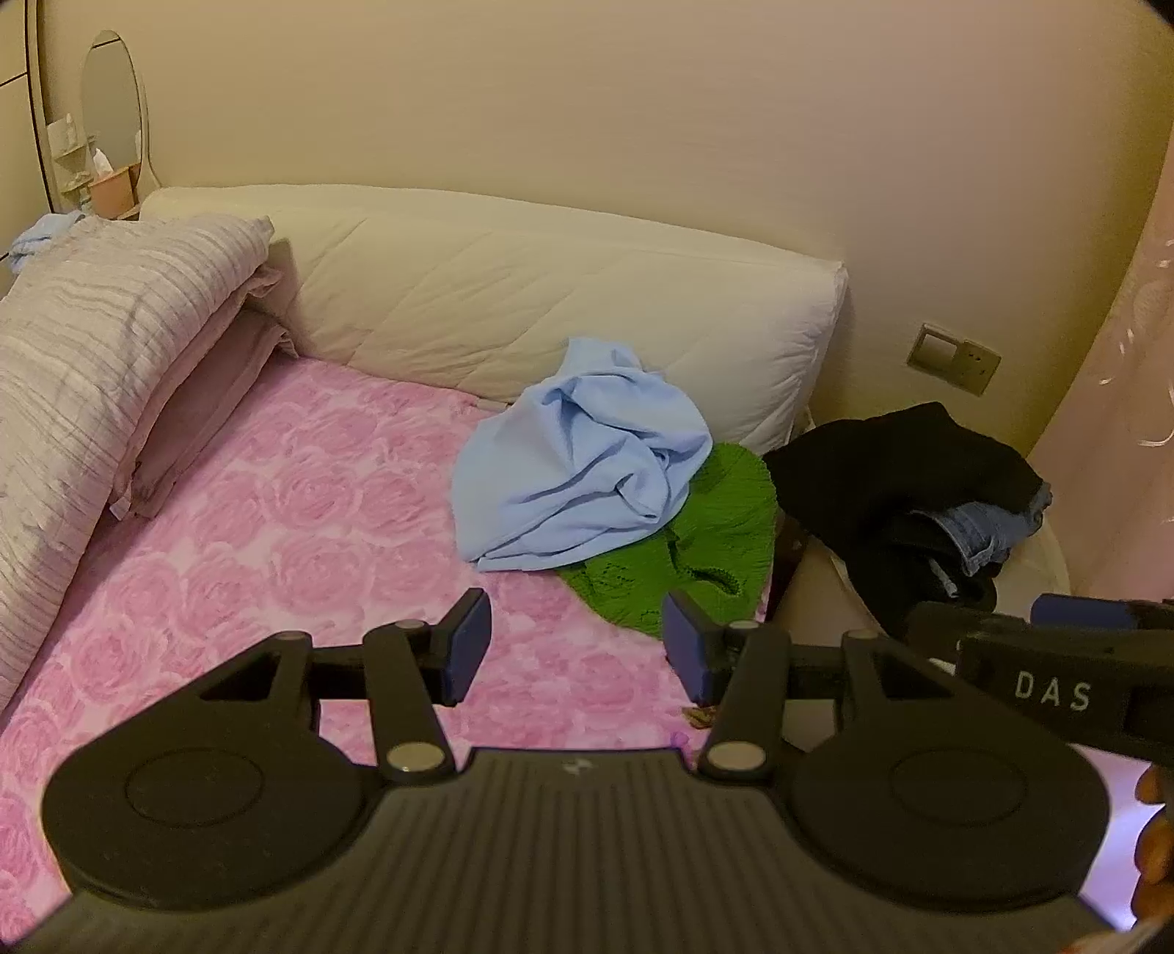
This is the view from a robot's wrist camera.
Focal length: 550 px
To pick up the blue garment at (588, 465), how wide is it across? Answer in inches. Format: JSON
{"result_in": 8.2}

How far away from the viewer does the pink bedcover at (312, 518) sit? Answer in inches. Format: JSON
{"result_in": 26.0}

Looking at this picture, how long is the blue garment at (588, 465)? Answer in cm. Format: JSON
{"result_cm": 31.2}

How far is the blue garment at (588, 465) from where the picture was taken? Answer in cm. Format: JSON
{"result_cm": 57.2}

